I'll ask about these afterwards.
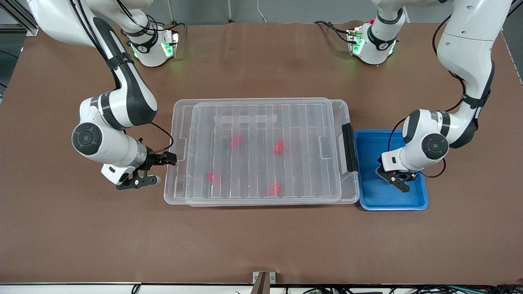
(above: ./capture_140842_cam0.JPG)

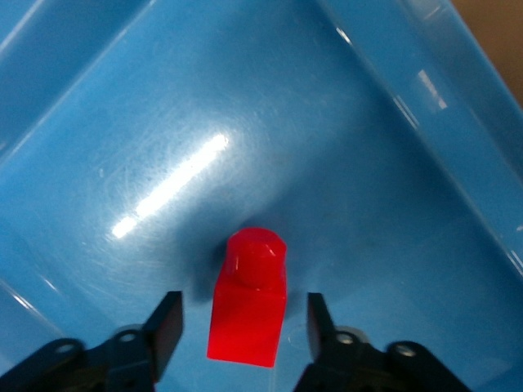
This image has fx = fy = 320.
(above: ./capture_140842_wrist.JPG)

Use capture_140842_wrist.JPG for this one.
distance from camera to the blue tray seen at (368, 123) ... 144 millimetres
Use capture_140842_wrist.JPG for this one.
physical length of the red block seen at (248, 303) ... 61 millimetres
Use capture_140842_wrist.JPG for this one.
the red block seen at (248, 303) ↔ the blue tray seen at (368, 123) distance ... 96 millimetres
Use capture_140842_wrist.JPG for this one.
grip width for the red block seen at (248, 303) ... 31 millimetres
